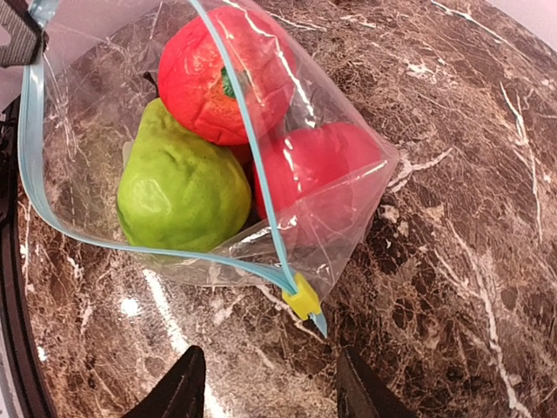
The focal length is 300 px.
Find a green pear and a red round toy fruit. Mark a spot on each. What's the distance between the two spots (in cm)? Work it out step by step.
Green pear: pixel (184, 193), depth: about 11.7 cm
Red round toy fruit: pixel (196, 91), depth: about 10.3 cm
Offset in the image plane: about 3.8 cm
Depth offset = 11.7 - 10.3 = 1.4 cm
Distance = sqrt(offset in the image plane^2 + depth offset^2) = sqrt(3.8^2 + 1.4^2) = 4.0 cm
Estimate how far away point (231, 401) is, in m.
0.17
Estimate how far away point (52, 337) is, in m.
0.20
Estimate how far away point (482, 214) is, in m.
0.18
